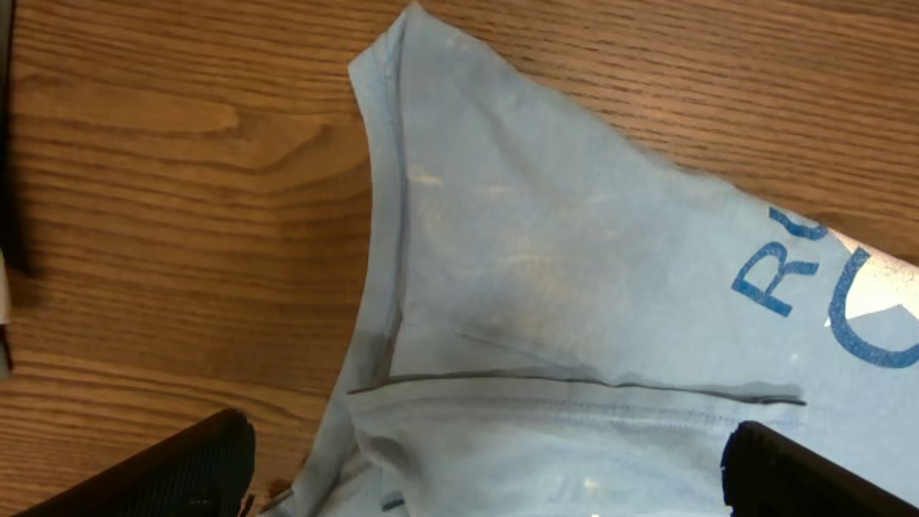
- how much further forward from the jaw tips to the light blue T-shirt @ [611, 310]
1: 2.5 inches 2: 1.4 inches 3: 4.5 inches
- 3: 4.5 inches
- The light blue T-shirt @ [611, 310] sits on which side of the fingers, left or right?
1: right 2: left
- 1: right
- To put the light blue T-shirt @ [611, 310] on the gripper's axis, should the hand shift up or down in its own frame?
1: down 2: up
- 1: down
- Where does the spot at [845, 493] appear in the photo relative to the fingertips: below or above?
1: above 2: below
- 2: below
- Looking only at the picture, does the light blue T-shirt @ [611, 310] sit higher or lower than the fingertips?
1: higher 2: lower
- 1: higher
